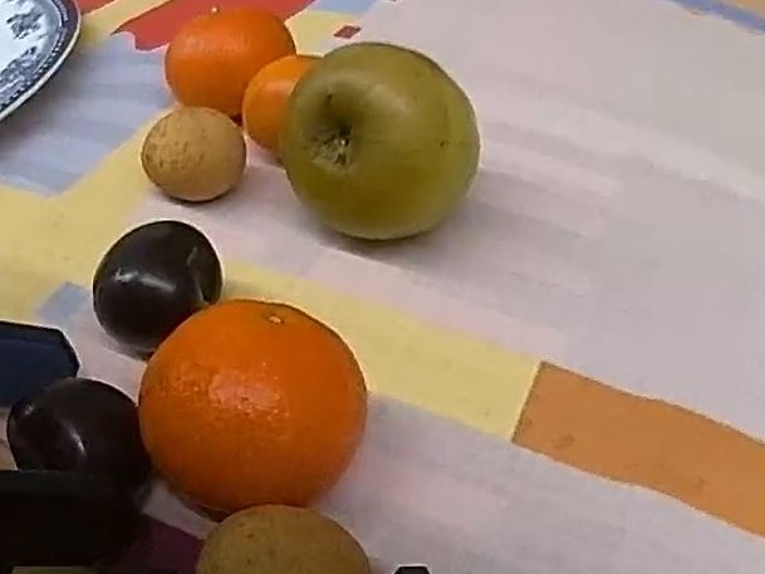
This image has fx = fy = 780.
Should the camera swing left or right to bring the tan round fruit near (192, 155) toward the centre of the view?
left

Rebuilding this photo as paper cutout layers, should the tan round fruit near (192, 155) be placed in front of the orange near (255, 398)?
no

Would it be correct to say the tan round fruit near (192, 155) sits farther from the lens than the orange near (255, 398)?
yes

